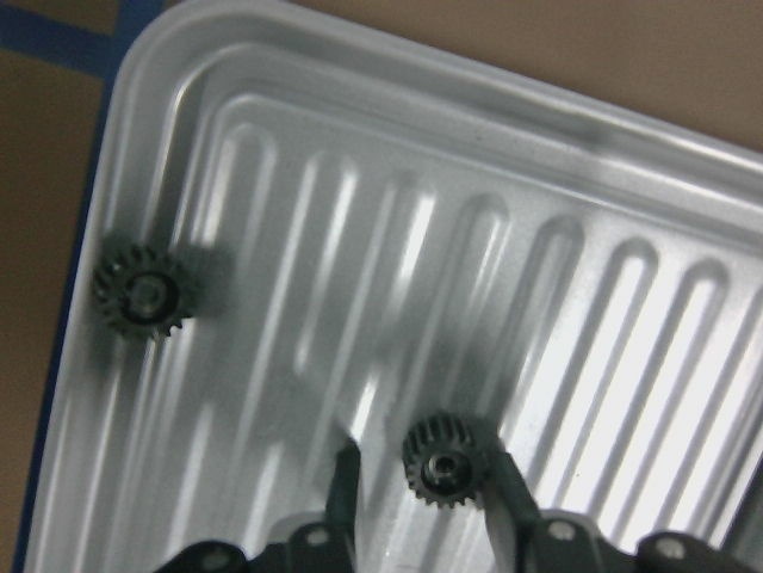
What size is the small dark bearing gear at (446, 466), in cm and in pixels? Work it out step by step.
True span ≈ 2.3 cm
Edge pixels: (423, 420), (464, 503)
Span in the image = √((464 - 423)² + (503 - 420)²) = 93 px
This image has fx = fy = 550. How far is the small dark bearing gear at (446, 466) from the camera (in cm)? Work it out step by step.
Depth = focal length × true span / span in the image = 550 × 2.3 / 93 = 13.6 cm
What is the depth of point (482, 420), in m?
0.152
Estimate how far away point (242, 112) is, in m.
0.135
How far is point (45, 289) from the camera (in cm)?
14.5
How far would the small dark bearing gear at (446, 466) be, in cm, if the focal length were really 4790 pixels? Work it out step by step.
Depth = focal length × true span / span in the image = 4790 × 2.3 / 93 = 118.5 cm
